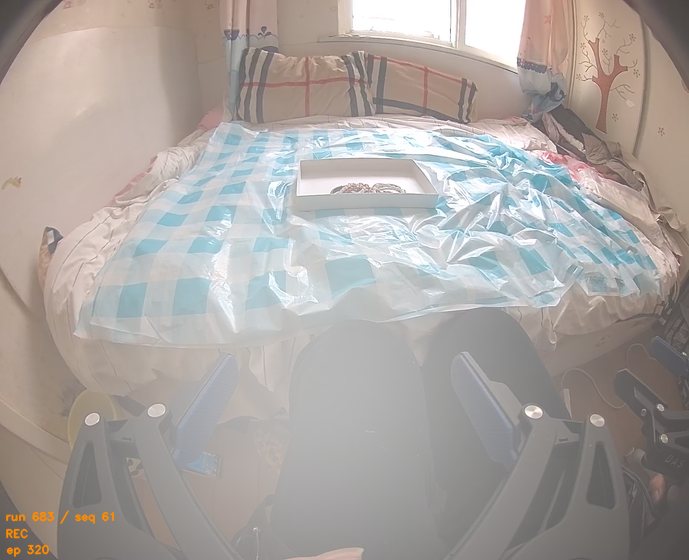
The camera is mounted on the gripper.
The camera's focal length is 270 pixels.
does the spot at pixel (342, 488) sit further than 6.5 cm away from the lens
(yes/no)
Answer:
yes
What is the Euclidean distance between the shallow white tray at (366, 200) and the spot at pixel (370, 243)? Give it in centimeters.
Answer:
around 13.0 cm
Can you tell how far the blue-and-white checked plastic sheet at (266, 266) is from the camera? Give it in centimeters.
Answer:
around 36.2 cm
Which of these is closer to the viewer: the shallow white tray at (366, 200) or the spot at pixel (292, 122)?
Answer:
the shallow white tray at (366, 200)
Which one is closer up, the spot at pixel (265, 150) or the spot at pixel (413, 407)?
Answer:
the spot at pixel (413, 407)
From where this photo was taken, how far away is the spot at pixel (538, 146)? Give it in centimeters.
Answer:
around 90.5 cm
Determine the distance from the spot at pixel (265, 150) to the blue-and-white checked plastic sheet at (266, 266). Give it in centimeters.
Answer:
around 61.7 cm
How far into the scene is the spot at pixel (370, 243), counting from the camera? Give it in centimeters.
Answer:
around 41.9 cm
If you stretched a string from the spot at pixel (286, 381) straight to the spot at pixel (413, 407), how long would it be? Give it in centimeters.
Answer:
around 19.3 cm
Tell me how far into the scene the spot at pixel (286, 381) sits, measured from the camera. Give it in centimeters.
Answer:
around 33.7 cm
